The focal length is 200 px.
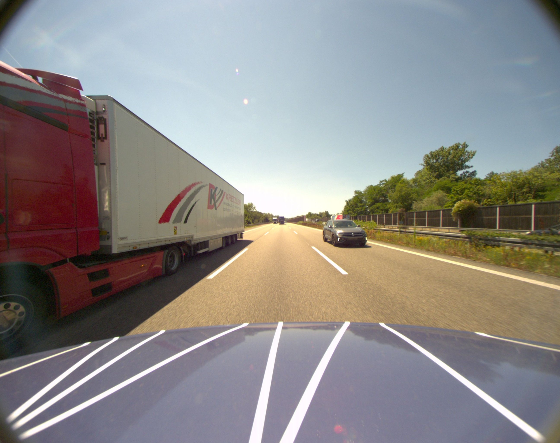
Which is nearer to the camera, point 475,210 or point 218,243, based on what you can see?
point 218,243

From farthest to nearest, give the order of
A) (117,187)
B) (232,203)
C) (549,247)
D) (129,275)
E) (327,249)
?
(232,203) > (327,249) > (549,247) > (129,275) > (117,187)

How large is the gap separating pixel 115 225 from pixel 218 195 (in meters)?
6.56

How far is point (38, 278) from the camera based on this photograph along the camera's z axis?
10.5 feet

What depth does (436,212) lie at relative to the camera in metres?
36.1

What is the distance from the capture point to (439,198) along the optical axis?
4309cm

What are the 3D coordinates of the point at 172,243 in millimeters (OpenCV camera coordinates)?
(-3186, 564, 5757)

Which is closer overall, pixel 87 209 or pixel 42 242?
pixel 42 242

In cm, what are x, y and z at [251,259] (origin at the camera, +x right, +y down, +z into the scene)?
(-129, 156, 865)

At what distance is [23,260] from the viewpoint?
2.51 m

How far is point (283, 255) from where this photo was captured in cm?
927

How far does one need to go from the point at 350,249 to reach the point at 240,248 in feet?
21.1

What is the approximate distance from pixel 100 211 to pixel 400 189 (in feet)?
208

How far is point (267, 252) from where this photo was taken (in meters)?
10.4

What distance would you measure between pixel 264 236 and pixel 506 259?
1718 cm

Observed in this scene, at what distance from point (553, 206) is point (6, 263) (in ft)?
121

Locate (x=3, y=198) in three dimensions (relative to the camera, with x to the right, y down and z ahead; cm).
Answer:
(-332, -30, 235)

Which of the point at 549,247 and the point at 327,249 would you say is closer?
the point at 549,247

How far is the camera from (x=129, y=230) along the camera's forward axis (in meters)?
4.18

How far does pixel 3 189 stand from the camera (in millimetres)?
2364

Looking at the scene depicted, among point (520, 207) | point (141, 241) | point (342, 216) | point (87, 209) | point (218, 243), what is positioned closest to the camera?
point (87, 209)

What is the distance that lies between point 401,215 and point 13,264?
55431mm

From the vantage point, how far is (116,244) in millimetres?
3921
